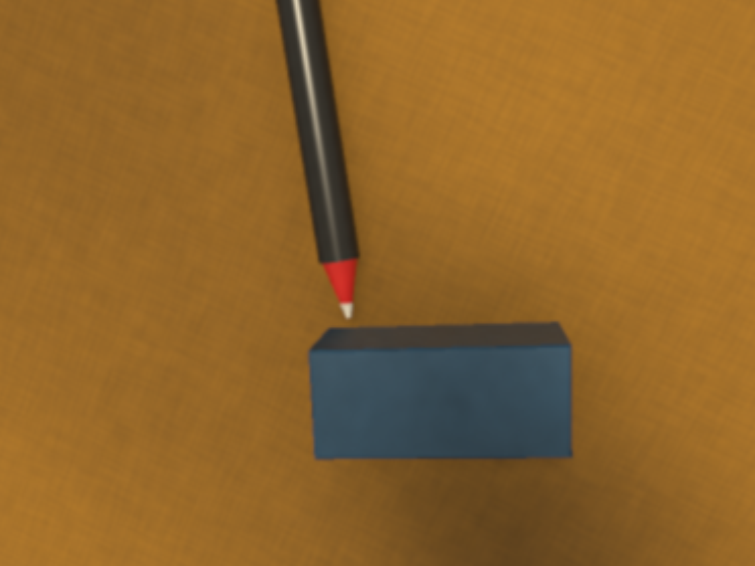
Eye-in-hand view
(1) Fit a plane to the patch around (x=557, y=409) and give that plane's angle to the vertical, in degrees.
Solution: 90
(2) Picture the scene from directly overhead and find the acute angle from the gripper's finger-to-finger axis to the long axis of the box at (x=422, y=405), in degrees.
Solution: 2
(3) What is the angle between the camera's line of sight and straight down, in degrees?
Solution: 9
